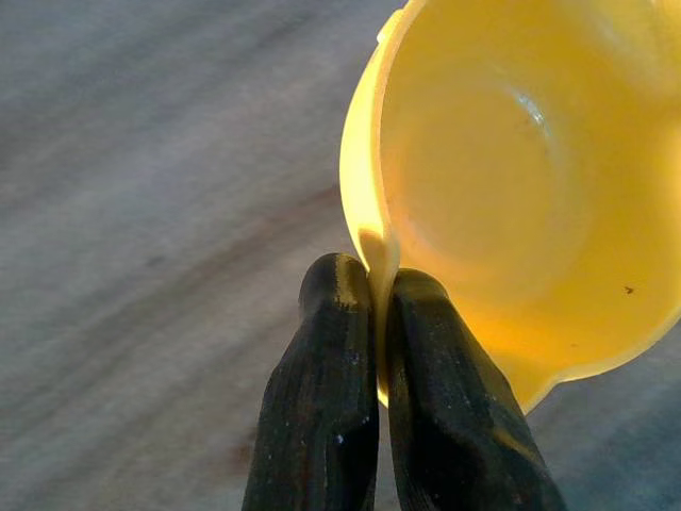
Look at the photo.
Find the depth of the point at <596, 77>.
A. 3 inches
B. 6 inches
B
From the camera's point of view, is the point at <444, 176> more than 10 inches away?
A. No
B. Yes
A
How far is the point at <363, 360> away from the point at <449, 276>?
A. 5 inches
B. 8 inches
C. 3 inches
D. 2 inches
C
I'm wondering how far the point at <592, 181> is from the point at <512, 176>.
1 inch
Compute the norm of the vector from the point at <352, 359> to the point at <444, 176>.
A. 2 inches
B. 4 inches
B
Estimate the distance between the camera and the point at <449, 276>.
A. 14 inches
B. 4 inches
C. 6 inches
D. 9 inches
C
